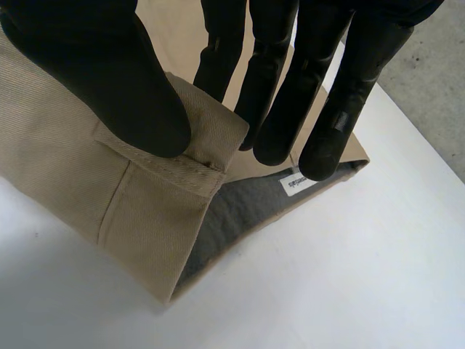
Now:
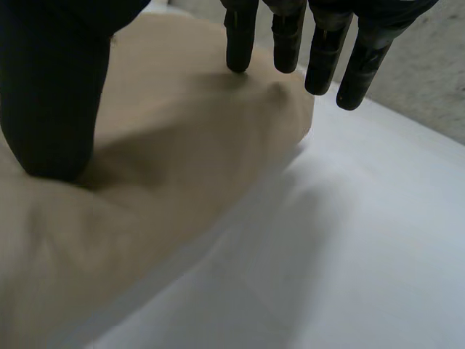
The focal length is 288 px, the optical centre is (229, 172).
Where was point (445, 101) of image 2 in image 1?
[400, 65]
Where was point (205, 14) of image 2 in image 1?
out of view
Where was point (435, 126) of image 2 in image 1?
[385, 85]
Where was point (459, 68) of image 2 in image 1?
[421, 38]
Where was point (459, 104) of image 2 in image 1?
[409, 71]
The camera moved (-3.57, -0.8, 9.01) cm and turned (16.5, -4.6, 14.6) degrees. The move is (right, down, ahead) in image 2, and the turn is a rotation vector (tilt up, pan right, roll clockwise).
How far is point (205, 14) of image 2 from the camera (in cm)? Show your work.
In image 1: out of view, so can't triangulate
Depth ~ 78.8 cm
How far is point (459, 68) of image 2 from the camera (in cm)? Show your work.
In image 1: (421, 38)
Lens distortion: small
Without the rotation = (421, 38) rotated by (-16.5, 4.6, -14.6) degrees = (404, 82)
Parallax in x = 404 - 459 = -55 px
Pixels from centre = 404 - 229 = 175 px
Depth = (focal length * move right - pixels from centre * move ahead) / parallax = (288 * (-3.57) - 175 * 9.01) / (-55) = (-1028.16 - 1576.75) / (-55) = -2604.91 / (-55) = 47.4 cm
